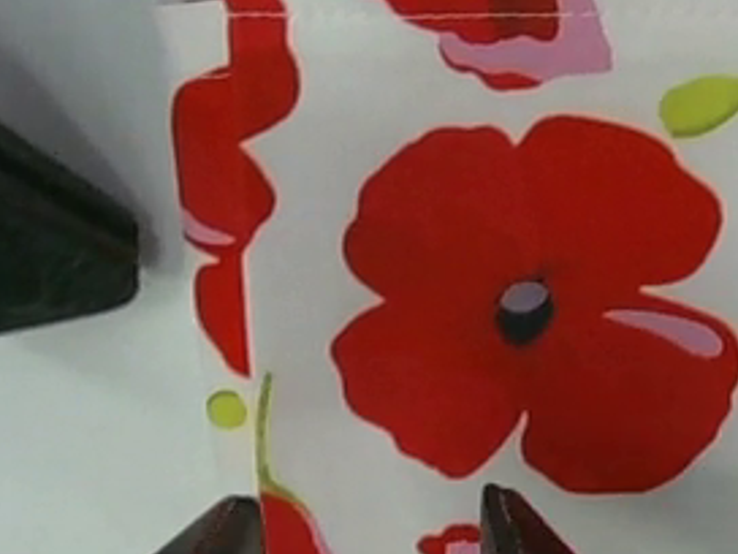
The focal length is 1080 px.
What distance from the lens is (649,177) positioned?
0.511 feet

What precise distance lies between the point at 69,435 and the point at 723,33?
16.4 cm

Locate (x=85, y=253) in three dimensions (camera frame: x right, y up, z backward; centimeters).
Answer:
(-5.1, 0.4, -19.6)

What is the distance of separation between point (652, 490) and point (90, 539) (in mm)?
140

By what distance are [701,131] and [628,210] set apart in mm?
15

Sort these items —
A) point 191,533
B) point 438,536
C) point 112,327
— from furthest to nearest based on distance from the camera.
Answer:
1. point 112,327
2. point 438,536
3. point 191,533

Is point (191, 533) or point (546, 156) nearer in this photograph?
point (191, 533)

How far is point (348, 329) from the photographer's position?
186 mm

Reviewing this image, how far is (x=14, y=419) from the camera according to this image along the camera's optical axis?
249 mm

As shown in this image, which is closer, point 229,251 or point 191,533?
point 191,533

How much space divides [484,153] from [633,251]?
0.03 meters

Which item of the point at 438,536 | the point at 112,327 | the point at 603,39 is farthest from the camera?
the point at 112,327

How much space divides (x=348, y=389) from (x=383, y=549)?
31mm

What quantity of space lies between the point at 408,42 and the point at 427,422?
0.205 ft

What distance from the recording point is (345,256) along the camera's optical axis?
0.599 feet

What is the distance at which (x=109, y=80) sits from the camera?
8.23 inches

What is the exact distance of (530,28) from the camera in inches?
6.25

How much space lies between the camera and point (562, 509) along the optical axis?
6.85 inches

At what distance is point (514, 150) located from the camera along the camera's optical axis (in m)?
0.16

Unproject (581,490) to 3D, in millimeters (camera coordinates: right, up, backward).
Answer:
(35, -35, -172)

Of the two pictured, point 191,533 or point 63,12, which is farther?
point 63,12

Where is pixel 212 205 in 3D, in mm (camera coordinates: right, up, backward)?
(-28, 13, -197)

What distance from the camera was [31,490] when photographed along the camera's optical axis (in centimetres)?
25.3
